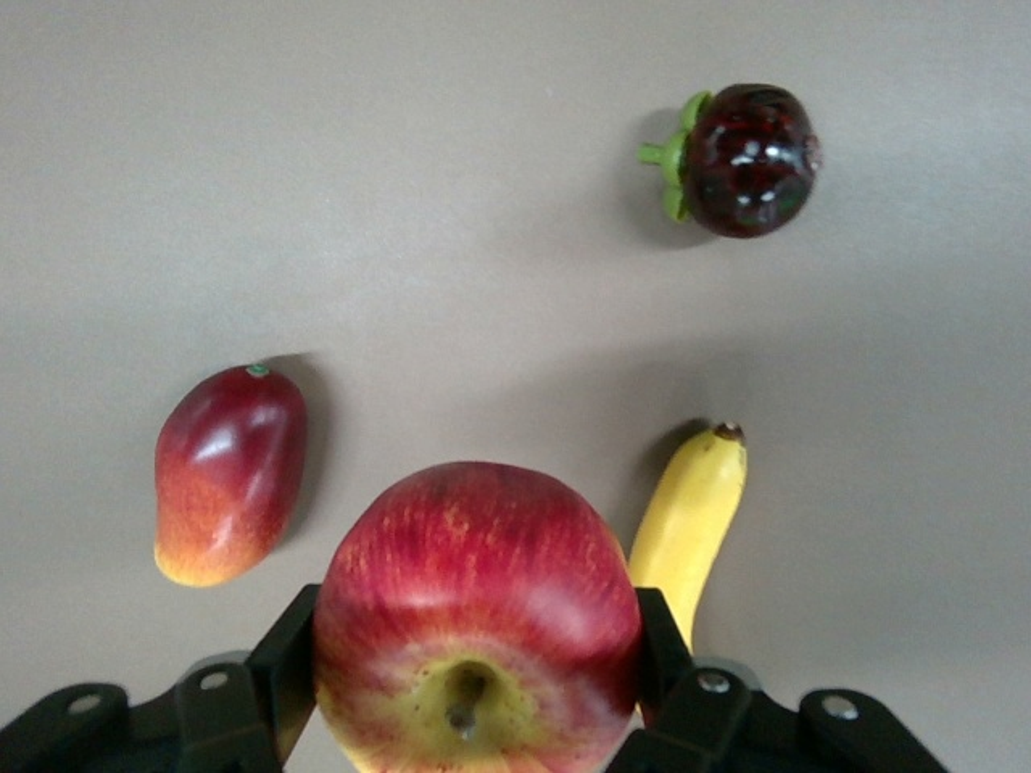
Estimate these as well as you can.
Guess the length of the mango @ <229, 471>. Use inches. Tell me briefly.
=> The longest measurement of the mango @ <229, 471> is around 4.2 inches.
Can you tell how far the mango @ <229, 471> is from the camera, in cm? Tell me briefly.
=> The range from the camera to the mango @ <229, 471> is 28.0 centimeters.
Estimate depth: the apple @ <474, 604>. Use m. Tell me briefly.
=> The camera sees the apple @ <474, 604> at a depth of 0.113 meters.
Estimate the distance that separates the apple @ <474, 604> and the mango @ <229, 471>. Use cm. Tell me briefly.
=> The distance of the apple @ <474, 604> from the mango @ <229, 471> is about 20.7 centimeters.
